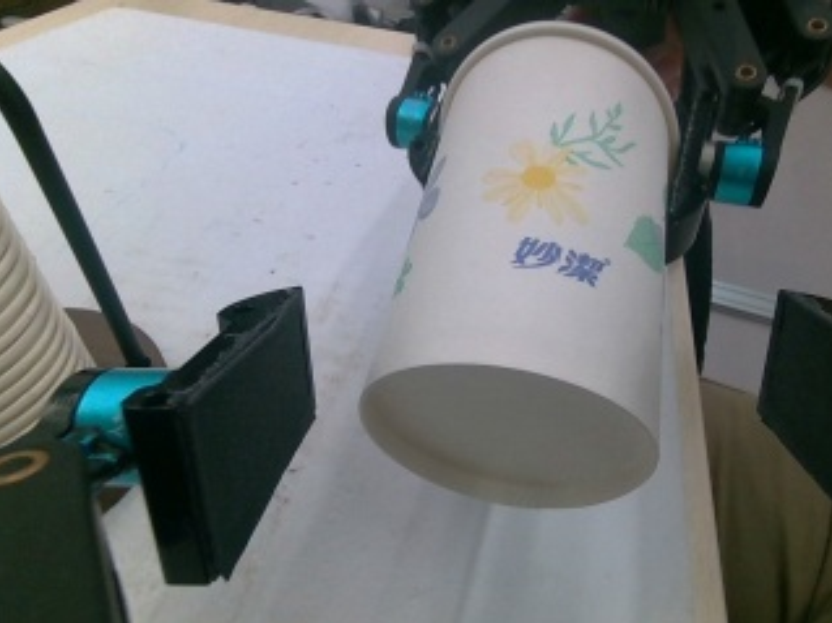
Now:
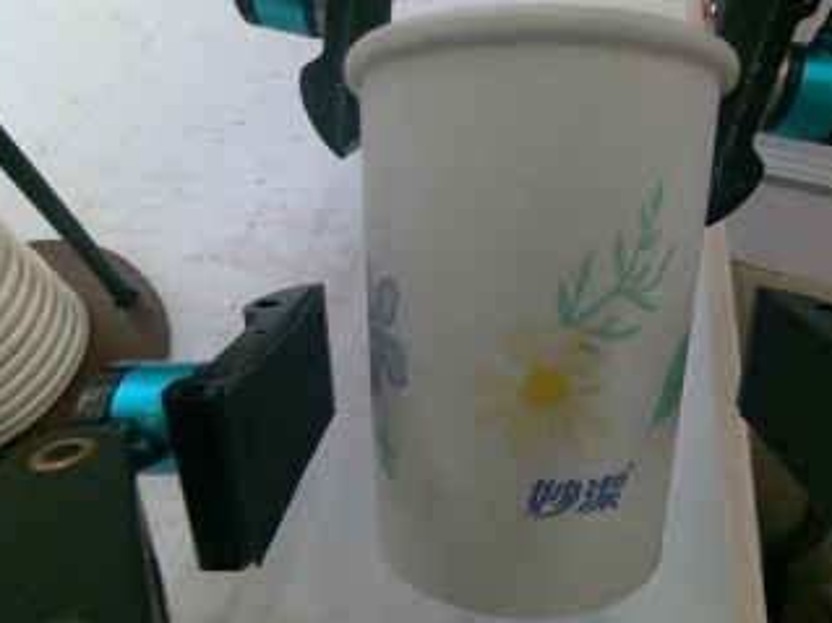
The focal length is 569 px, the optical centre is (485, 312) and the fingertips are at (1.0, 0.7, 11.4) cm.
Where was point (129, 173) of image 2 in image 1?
[152, 256]
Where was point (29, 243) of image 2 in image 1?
[65, 308]
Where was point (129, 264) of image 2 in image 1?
[144, 335]
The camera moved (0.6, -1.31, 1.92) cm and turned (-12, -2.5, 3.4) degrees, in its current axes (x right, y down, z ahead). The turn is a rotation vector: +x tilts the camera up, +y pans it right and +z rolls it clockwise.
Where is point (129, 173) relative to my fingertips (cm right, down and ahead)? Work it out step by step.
Match in image 1: (152, 256)
Lens distortion: small
Corrected for the turn = (152, 256) rotated by (12, 2.5, -3.4) degrees = (166, 154)
Parallax in x = 166 - 129 = 37 px
Pixels from centre = 166 - 485 = -319 px
Depth = (focal length * move right - pixels from centre * move ahead) / parallax = (569 * 0.6 - (-319) * 1.92) / 37 = (341.4 - (-612.48)) / 37 = 953.88 / 37 = 25.8 cm
Right of the camera ~ -16.4 cm
Down from the camera ~ -6.4 cm
Offset = (right, down, depth) - fingertips = (-16.4, -6.4, 25.8) - (1.0, 0.7, 11.4) = (-17.4, -7.1, 14.4) cm
Between the fingers? no
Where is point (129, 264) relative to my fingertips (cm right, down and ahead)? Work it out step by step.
Match in image 1: (144, 335)
Lens distortion: small
Corrected for the turn = (144, 335) rotated by (12, 2.5, -3.4) degrees = (172, 235)
Parallax in x = 172 - 129 = 43 px
Pixels from centre = 172 - 485 = -313 px
Depth = (focal length * move right - pixels from centre * move ahead) / parallax = (569 * 0.6 - (-313) * 1.92) / 43 = (341.4 - (-600.96)) / 43 = 942.36 / 43 = 21.9 cm
Right of the camera ~ -13.9 cm
Down from the camera ~ -1.9 cm
Offset = (right, down, depth) - fingertips = (-13.9, -1.9, 21.9) - (1.0, 0.7, 11.4) = (-14.9, -2.6, 10.5) cm
Between the fingers? no
